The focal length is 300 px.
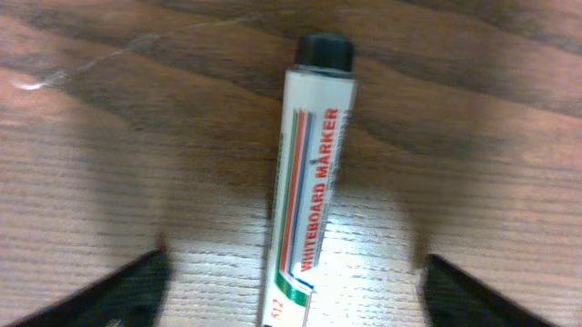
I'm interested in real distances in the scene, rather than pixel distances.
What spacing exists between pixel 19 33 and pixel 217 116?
51 millimetres

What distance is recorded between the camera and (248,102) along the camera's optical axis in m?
0.080

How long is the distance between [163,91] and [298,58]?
37 millimetres

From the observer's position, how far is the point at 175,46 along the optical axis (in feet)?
0.244

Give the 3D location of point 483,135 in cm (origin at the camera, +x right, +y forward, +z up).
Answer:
(5.5, 8.5, 0.8)

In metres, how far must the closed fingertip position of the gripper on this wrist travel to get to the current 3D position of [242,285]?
0.019

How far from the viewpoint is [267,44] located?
0.246 feet

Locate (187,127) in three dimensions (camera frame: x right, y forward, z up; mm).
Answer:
(-29, 81, 10)

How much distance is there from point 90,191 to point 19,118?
2.6 centimetres

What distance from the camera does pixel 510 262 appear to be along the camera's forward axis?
101 millimetres

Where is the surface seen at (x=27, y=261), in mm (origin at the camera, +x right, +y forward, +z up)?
(-85, 94, -31)

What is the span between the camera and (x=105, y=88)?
3.03 inches

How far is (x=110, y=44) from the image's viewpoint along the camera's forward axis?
0.241ft

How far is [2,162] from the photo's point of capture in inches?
3.26

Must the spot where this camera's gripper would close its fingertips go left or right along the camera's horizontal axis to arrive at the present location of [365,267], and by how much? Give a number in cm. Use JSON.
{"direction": "right", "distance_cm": 2.5}

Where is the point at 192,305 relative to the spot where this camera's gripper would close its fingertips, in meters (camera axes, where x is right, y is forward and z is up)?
(-0.034, 0.007, -0.016)

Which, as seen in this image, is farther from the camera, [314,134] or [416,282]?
[416,282]

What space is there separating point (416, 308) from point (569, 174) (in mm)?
66

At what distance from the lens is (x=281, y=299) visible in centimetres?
8.4

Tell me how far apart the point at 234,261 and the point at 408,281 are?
6.1 centimetres

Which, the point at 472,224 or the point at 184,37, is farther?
the point at 472,224

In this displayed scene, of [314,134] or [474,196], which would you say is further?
[474,196]

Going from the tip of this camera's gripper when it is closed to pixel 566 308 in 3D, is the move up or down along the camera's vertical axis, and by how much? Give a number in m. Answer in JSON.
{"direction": "down", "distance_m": 0.020}

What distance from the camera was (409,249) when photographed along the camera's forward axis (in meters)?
0.098

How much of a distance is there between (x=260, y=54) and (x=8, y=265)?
0.105 m
